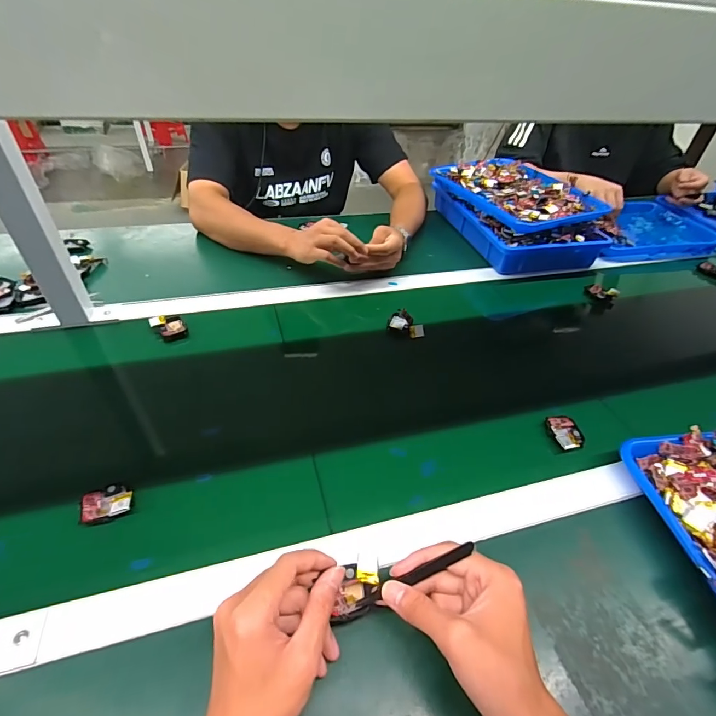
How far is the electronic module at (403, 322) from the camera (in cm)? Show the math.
Edges: (387, 322), (424, 333)
Physical span ≈ 6.3 cm
Apparent span = √((424 − 387)² + (333 − 322)²) = 39 px
Focal length ≈ 400 px
Distance = focal length × physical span ÷ apparent span = 400 × 6.3 ÷ 39 = 64.6 cm
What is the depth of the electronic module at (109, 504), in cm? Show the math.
Edges: (80, 514), (133, 495)
Physical span ≈ 5.7 cm
Apparent span = √((133 − 80)² + (514 − 495)²) = 56 px
Distance = focal length × physical span ÷ apparent span = 400 × 5.7 ÷ 56 = 40.7 cm
